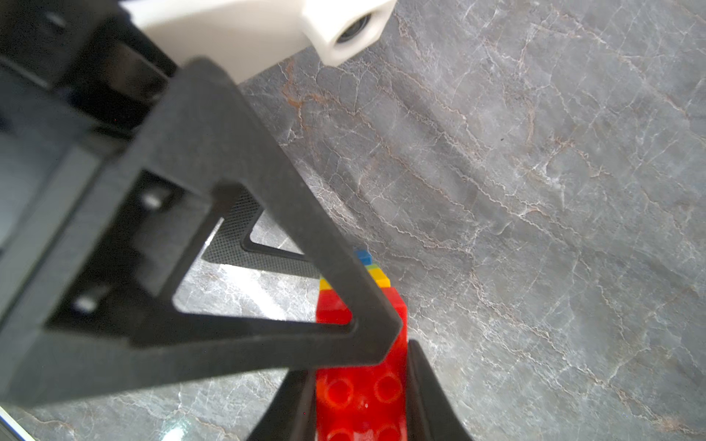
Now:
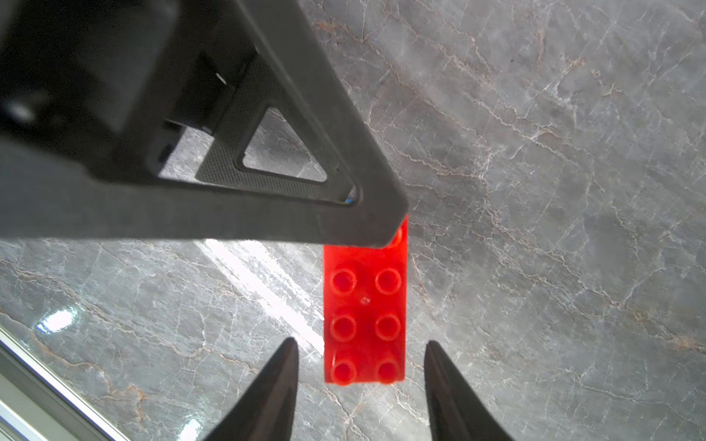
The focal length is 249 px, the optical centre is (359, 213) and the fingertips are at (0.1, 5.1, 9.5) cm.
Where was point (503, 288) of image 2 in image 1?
[486, 362]
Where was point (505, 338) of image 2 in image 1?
[487, 412]
